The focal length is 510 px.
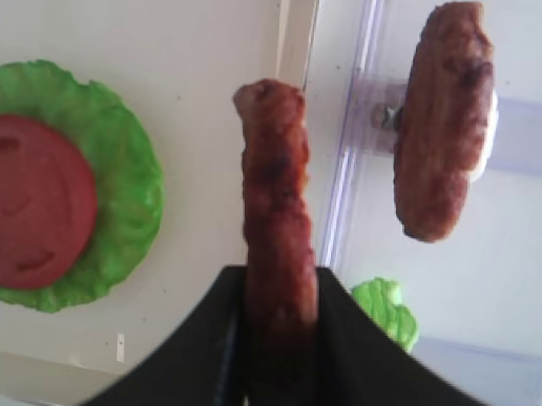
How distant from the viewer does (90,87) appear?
0.238 meters

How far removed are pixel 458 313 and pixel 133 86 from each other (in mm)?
199

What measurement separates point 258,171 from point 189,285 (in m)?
0.185

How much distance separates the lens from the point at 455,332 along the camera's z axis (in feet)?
0.867

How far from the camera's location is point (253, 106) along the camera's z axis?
0.350 feet

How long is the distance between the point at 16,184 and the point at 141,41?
9.0 cm

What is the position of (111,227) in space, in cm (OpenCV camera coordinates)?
(-7.6, 1.2, 24.8)

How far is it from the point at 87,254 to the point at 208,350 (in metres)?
0.188

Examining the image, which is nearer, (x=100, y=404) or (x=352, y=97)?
(x=100, y=404)

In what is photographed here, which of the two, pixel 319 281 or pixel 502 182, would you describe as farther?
pixel 502 182

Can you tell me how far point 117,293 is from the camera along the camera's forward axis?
277 mm

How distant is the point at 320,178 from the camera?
10.09 inches

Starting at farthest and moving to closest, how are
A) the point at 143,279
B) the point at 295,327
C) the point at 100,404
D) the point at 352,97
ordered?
1. the point at 143,279
2. the point at 352,97
3. the point at 295,327
4. the point at 100,404

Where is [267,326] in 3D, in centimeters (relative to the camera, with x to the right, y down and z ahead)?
(-0.1, 2.3, 9.6)

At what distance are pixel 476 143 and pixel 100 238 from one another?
17.7cm

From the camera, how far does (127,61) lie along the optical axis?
0.253 m

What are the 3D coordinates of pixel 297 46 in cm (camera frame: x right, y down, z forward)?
(1.3, -7.5, 24.4)

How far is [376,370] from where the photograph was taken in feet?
0.247

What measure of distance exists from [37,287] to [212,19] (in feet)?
0.505

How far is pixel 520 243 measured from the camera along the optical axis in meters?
0.252

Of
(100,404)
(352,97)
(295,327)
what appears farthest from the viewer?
(352,97)

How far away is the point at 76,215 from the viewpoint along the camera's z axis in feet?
0.788

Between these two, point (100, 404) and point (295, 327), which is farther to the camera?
point (295, 327)
